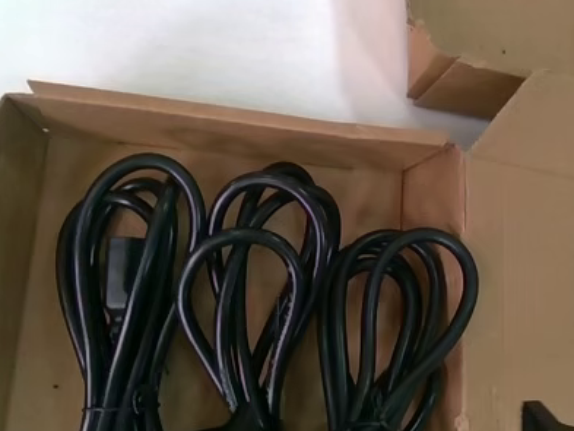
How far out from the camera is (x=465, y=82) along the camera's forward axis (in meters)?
0.28

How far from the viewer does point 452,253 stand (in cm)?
24.7

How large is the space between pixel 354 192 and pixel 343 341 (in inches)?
3.47

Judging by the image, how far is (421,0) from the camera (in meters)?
0.33

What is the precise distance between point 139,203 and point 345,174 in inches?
4.02

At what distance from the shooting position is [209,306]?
0.26 metres

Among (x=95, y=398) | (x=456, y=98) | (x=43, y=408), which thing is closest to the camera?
(x=95, y=398)

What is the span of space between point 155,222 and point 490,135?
154 mm

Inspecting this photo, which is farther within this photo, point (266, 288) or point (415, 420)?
point (266, 288)

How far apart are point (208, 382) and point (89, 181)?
0.11 m

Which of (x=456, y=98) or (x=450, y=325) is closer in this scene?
(x=450, y=325)

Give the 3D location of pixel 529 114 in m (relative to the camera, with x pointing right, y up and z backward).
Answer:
(0.116, 0.048, -0.262)

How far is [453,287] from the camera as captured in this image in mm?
252

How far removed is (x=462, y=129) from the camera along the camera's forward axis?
1.056 feet

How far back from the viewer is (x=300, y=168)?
10.36 inches

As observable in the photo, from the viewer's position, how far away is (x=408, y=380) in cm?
22.3

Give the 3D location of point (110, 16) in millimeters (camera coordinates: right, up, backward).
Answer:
(-86, 98, -293)
